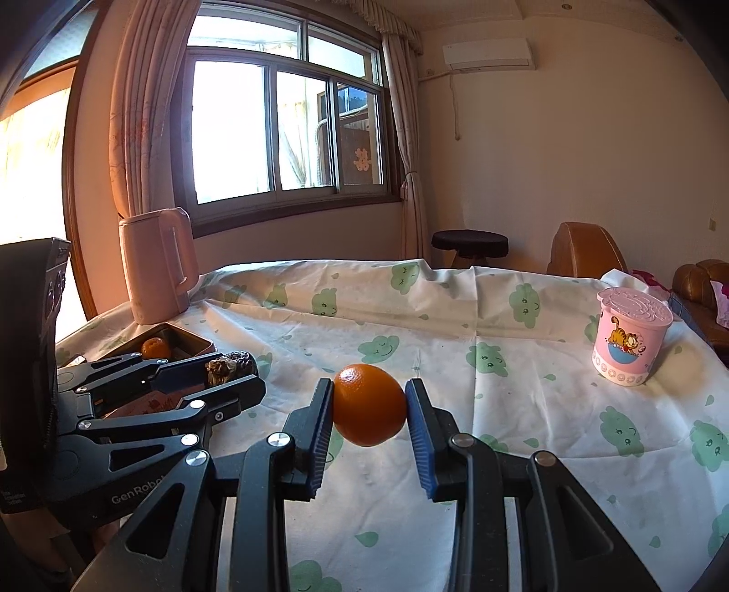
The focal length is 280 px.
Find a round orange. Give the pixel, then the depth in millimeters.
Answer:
(369, 404), 107 millimeters

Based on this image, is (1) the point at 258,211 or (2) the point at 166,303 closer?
(2) the point at 166,303

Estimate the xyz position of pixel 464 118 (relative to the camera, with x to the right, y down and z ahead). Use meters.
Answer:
(0.859, -1.725, 1.919)

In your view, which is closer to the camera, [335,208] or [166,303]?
[166,303]

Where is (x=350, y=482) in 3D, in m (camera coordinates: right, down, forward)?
(-0.012, 0.116, 0.166)

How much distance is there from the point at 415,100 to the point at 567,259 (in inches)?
74.03

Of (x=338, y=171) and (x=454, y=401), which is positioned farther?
(x=338, y=171)

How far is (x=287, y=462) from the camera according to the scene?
0.07m

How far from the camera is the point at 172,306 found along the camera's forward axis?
18.05 inches

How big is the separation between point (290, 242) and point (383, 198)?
0.97 m

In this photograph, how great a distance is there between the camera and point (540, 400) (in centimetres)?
21.5

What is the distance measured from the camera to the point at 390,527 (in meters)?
0.13

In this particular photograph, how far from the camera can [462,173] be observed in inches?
85.32

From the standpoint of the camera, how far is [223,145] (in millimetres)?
1131

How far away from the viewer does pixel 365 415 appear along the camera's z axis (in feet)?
0.35

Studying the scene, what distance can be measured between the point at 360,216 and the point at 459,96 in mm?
1526

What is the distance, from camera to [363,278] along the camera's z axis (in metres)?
0.42

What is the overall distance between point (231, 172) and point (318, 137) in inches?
28.48
